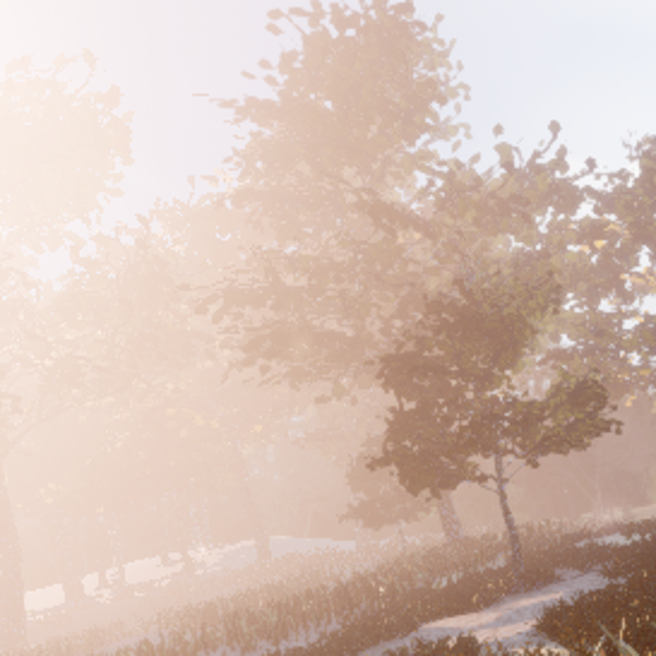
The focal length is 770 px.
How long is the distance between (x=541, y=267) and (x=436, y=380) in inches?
501

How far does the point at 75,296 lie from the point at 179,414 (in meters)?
16.8

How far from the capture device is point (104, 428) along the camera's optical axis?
67707 mm

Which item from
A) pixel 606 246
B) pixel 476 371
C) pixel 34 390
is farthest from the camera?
pixel 34 390

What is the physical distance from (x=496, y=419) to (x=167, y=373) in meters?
42.0

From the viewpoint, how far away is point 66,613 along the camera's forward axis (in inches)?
2503

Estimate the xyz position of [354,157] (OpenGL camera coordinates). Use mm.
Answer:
(1536, 7889, -38083)

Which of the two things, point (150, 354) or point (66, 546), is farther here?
point (66, 546)

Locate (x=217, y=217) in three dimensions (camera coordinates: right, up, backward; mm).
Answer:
(-7606, 7662, -59327)

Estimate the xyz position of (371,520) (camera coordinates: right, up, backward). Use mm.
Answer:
(2531, -10762, -41609)

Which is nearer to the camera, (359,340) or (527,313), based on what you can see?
(527,313)

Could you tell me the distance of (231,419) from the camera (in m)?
62.2

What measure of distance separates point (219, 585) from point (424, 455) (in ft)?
151

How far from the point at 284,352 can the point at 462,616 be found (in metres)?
18.0

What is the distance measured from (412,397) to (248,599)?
21.8 metres

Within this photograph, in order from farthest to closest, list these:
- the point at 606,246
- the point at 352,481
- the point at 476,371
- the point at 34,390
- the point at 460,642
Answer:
the point at 34,390
the point at 352,481
the point at 606,246
the point at 476,371
the point at 460,642

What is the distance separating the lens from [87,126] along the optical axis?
180ft

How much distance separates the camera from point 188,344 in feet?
161

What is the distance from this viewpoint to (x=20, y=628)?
154ft

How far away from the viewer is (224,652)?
23.8 metres

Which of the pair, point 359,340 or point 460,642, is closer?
point 460,642

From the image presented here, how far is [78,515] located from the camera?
72660 millimetres

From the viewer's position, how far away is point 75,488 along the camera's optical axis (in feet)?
238
